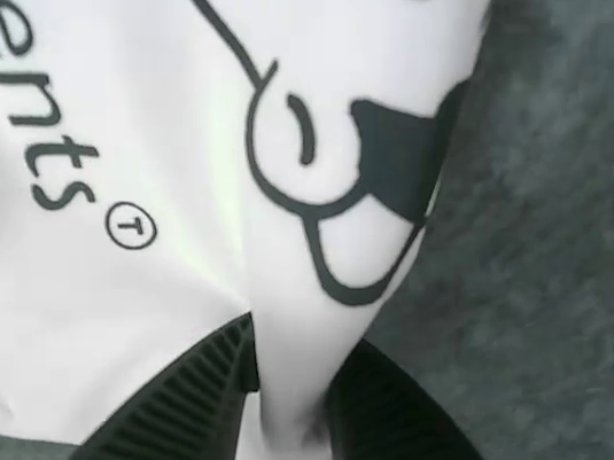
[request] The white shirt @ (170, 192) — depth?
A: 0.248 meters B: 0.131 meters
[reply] B
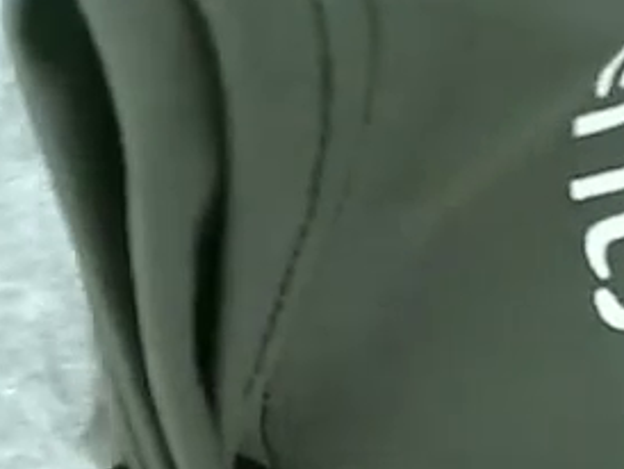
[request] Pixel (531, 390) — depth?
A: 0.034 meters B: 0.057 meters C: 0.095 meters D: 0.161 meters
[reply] D
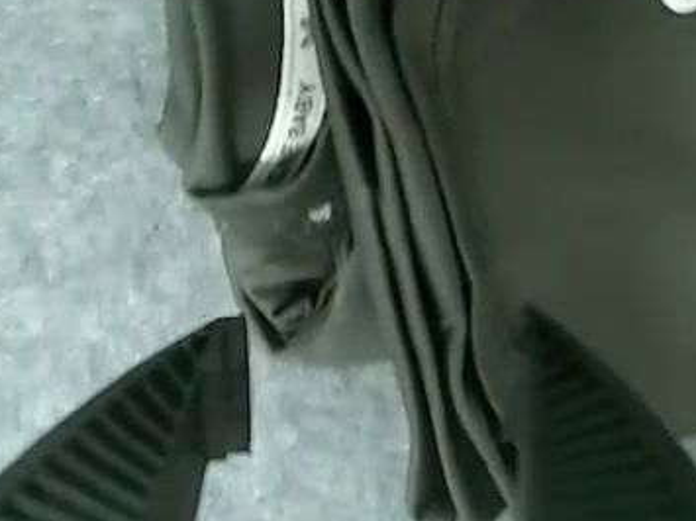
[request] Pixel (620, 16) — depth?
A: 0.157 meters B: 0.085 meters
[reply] A
